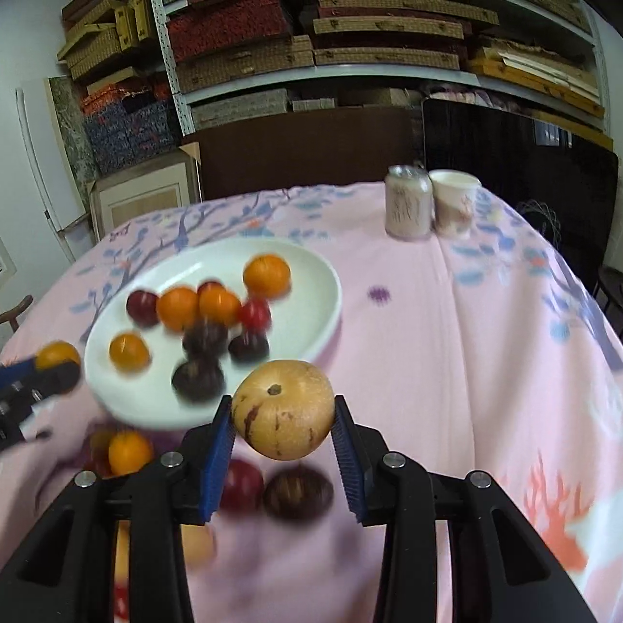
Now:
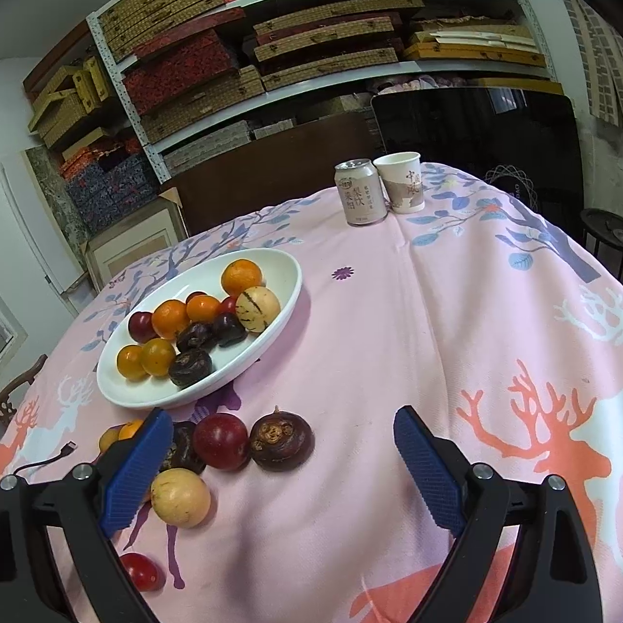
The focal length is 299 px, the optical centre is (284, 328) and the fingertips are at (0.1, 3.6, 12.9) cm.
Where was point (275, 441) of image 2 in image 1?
[296, 498]
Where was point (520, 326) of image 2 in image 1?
[549, 408]
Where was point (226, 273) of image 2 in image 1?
[252, 267]
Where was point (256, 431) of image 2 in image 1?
[275, 485]
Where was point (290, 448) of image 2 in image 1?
[311, 508]
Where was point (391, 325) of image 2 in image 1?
[427, 375]
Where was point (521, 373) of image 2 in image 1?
[538, 464]
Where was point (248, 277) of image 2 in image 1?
[277, 278]
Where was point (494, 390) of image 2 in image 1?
[517, 475]
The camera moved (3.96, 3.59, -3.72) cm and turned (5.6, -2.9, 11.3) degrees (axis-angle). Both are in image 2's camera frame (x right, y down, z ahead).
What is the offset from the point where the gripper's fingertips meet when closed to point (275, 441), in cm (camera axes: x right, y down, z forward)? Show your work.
In image 1: (296, 498)
Lens distortion: too large to triangulate
Estimated depth ≈ 17.6 cm
Right of the camera ≈ -0.5 cm
Down from the camera ≈ 7.0 cm
From the fingertips = (right, down, depth) − fingertips = (-0.5, 7.0, 17.6) − (0.1, 3.6, 12.9) = (-0.6, 3.4, 4.7) cm
Between the fingers? no
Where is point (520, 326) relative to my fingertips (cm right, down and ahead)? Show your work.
In image 1: (549, 408)
Lens distortion: too large to triangulate
Estimated depth ≈ 17.3 cm
Right of the camera ≈ 17.8 cm
Down from the camera ≈ -0.2 cm
From the fingertips = (right, down, depth) − fingertips = (17.8, -0.2, 17.3) − (0.1, 3.6, 12.9) = (17.7, -3.8, 4.4) cm
Between the fingers? no
